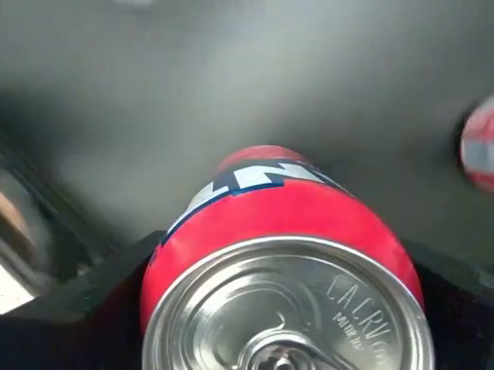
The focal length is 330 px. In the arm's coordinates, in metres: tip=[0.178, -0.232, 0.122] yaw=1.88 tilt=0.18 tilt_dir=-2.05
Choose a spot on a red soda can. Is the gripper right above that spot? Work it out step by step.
Red soda can: pixel (276, 215)
Spot straight below the gripper: (267, 245)
Offset right in the image ~ 0.003 m
Offset up in the image ~ 0.022 m
Image right, in the arm's axes = (cos(yaw), sin(yaw)) = (cos(1.88), sin(1.88)) = (-0.304, 0.953)
Image up, in the arm's axes = (-sin(yaw), cos(yaw)) = (-0.953, -0.304)
Move = offset right * image right + offset up * image up = 0.003 * (-0.304, 0.953) + 0.022 * (-0.953, -0.304) = (-0.022, -0.004) m
Goal = tip + move = (0.178, -0.232) + (-0.022, -0.004) = (0.156, -0.236) m
Distance to move = sqrt((-0.022)**2 + (-0.004)**2) = 0.022 m
Lined up (within 0.02 m)? 0.022 >= 0.02, so no
